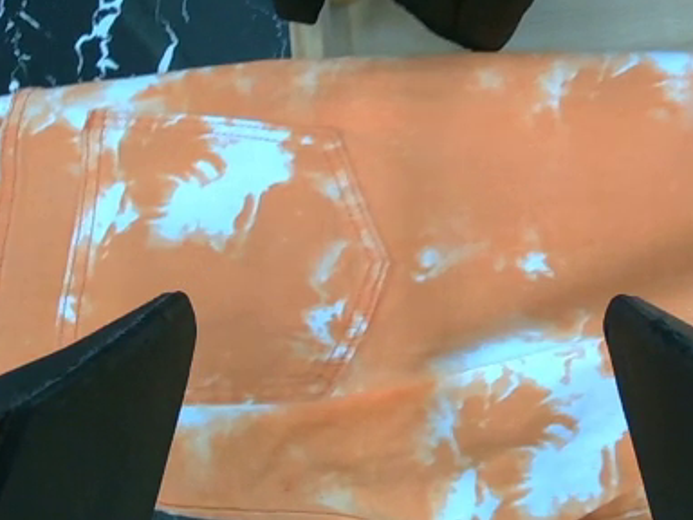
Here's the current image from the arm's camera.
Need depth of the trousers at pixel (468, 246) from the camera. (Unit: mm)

324 mm

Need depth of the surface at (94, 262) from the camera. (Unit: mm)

350 mm

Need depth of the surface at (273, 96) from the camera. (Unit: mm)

340 mm

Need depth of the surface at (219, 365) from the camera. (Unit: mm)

335 mm

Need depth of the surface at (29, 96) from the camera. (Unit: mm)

374 mm

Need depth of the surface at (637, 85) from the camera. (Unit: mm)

314 mm

